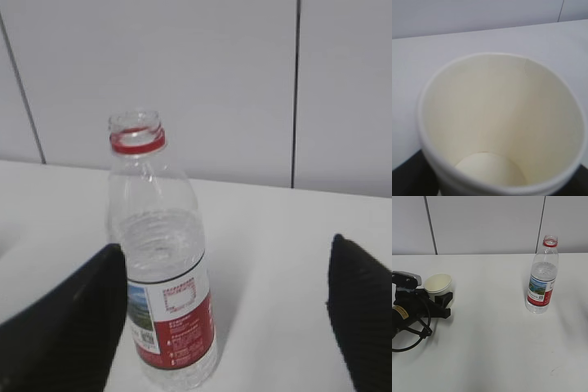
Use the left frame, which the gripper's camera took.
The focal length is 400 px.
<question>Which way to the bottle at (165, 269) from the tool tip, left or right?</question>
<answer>My answer: left.</answer>
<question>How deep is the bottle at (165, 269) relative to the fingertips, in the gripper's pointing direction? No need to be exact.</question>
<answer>Approx. 0.11 meters.</answer>
